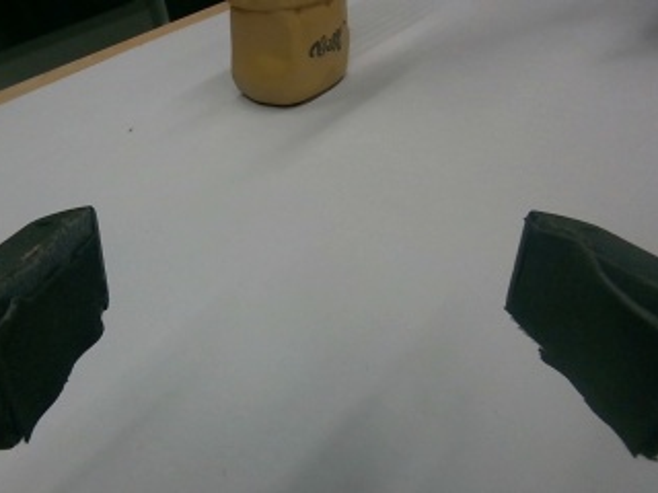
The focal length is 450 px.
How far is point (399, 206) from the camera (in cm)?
21.3
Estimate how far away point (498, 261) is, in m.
0.18
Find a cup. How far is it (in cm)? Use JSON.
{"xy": [288, 48], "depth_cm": 27.2}
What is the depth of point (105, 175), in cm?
26.6
